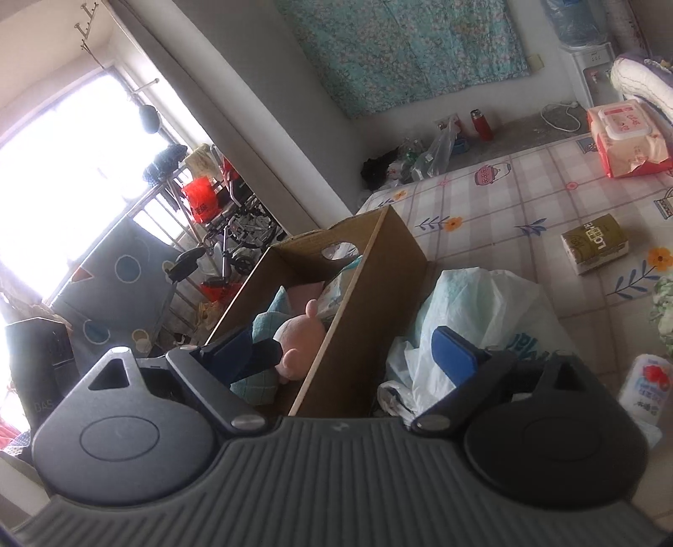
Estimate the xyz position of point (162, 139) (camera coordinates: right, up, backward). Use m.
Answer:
(-1.719, 1.110, -2.544)

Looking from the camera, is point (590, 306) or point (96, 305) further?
point (96, 305)

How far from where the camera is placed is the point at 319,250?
57.3 cm

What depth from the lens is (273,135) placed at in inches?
63.49

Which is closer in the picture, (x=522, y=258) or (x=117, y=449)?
(x=117, y=449)

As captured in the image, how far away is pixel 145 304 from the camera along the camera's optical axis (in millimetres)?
2082

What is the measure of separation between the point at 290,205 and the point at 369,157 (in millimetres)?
655

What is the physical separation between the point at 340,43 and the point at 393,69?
0.361m

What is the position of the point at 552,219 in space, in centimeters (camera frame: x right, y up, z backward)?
(29.9, 5.1, -37.3)

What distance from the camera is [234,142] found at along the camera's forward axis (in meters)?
1.651

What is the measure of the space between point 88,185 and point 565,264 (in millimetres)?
2887

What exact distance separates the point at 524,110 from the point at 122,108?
3.220m

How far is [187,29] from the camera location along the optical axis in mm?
1224

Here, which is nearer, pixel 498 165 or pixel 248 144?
pixel 498 165

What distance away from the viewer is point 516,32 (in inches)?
46.80

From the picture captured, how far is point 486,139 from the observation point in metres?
1.627

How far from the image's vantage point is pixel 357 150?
6.603 ft

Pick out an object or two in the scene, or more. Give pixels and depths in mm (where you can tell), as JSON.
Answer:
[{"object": "red wipes pack", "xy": [626, 142]}, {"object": "white bottle", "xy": [646, 386]}, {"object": "olive tissue pack", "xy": [594, 244], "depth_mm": 267}]
